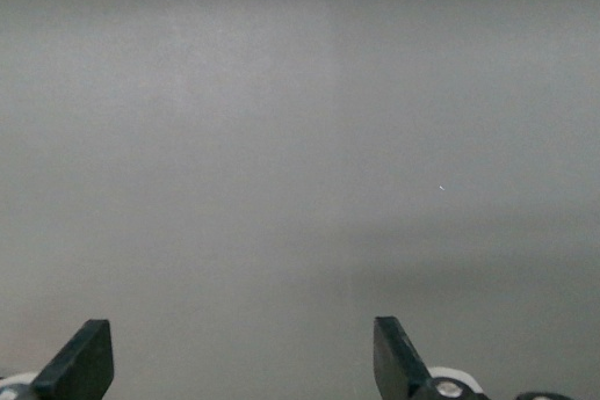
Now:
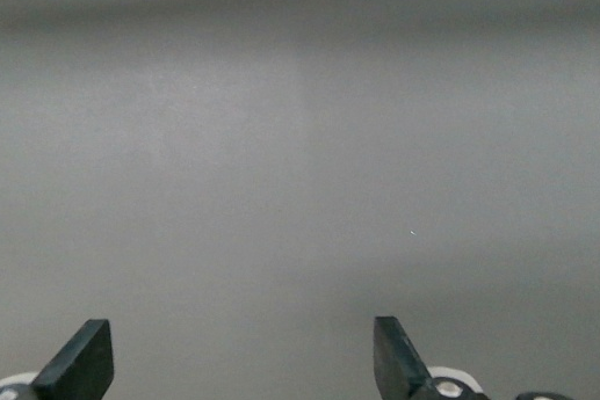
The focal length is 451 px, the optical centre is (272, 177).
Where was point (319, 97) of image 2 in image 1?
[350, 44]
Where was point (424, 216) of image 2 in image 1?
[454, 171]
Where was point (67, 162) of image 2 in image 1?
[89, 108]
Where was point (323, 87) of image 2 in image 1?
[354, 33]
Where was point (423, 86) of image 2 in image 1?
[461, 34]
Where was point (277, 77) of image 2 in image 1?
[307, 21]
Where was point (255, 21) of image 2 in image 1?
out of view
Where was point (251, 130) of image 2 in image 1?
[277, 77]
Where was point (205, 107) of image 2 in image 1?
[231, 52]
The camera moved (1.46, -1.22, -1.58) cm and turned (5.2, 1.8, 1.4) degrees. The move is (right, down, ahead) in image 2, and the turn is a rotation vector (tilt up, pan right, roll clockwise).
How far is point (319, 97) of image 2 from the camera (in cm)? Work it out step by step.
In image 1: (350, 44)
Lens distortion: small
With the camera's turn undone = (350, 44) rotated by (-5.2, -1.8, -1.4) degrees = (331, 86)
Parallax in x = 331 - 319 = 12 px
Pixels from centre = 331 - 272 = 59 px
Depth = (focal length * move right - pixels from centre * move ahead) / parallax = (451 * 1.46 - 59 * (-1.58)) / 12 = (658.46 - (-93.22)) / 12 = 751.68 / 12 = 62.6 cm
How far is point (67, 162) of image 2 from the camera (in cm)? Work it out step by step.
In image 1: (89, 108)
Lens distortion: small
With the camera's turn undone = (89, 108) rotated by (-5.2, -1.8, -1.4) degrees = (73, 153)
Parallax in y = 153 - 162 = -9 px, too small to triangulate
Estimated depth: about 64.1 cm
